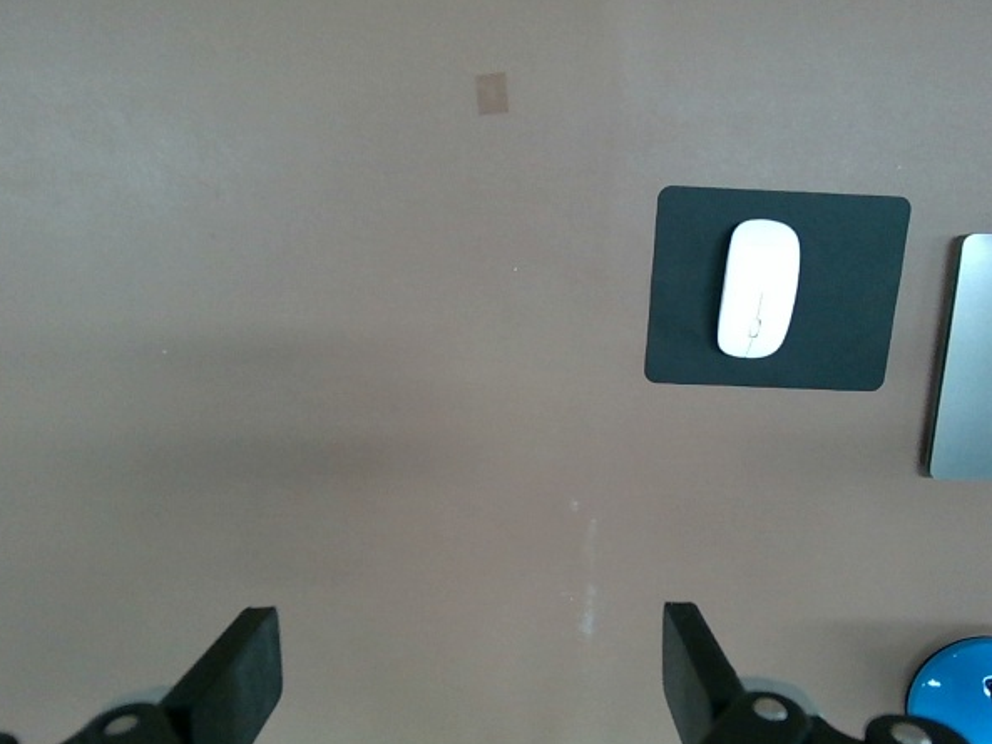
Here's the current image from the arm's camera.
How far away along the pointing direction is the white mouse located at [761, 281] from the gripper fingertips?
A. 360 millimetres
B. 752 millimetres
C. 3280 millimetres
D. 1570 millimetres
A

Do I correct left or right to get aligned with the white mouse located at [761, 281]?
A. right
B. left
A

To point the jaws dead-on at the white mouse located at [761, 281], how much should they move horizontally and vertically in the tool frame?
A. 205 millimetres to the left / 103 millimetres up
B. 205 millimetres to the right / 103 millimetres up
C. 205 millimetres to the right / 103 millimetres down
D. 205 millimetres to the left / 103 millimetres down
B

